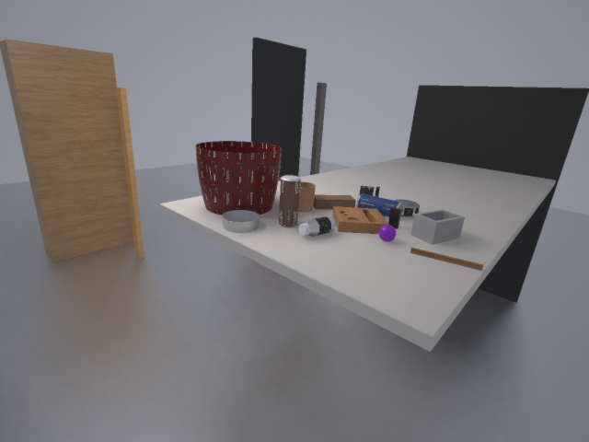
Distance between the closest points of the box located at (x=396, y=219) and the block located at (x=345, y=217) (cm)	1.7
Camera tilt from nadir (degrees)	70
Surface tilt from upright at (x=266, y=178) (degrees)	5
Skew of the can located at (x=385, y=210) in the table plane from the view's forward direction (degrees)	55
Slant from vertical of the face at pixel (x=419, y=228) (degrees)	0
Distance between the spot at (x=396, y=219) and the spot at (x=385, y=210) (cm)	8.9
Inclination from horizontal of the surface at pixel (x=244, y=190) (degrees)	83
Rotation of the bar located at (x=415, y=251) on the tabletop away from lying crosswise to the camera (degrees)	29
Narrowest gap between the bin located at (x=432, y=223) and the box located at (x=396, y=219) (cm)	4.5
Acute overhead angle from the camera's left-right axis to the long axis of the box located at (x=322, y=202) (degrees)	10
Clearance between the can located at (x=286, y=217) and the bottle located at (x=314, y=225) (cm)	4.4
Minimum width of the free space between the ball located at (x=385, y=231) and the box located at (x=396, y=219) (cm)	8.2
